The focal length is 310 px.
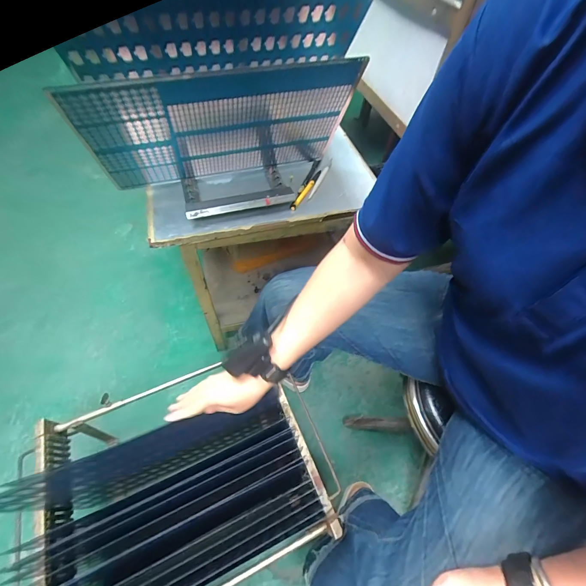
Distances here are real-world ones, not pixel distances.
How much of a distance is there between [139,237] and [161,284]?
0.785 ft

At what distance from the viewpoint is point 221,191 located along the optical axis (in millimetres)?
661

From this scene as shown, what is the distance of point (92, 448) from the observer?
2.486ft

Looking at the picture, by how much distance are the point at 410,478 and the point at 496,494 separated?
0.466 metres

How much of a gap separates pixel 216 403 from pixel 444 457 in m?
0.339

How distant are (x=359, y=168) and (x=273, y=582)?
3.105ft

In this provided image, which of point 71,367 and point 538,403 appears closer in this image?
point 538,403

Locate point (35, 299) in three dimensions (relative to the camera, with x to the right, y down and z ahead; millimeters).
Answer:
(-1058, 26, 1284)

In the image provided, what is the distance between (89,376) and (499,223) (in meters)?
1.045

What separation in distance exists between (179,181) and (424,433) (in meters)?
0.643

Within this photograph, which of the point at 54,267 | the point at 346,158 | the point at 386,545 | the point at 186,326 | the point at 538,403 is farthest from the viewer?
the point at 54,267

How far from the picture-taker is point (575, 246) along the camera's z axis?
0.647 feet

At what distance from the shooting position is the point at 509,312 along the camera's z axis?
0.253 metres

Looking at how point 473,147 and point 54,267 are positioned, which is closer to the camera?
point 473,147

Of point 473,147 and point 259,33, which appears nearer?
point 473,147

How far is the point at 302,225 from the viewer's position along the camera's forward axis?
23.57 inches

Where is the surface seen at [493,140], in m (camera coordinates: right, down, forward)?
(0.138, -0.105, 0.215)

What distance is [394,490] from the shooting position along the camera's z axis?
78.2 centimetres

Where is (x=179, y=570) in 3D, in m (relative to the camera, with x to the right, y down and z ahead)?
(-0.200, 0.490, 0.553)

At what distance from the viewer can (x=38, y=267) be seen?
1.449 m

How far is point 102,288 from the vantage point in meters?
1.252

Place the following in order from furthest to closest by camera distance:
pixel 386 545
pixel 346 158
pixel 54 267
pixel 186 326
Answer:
pixel 54 267 → pixel 186 326 → pixel 346 158 → pixel 386 545

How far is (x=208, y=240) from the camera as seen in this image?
22.31 inches
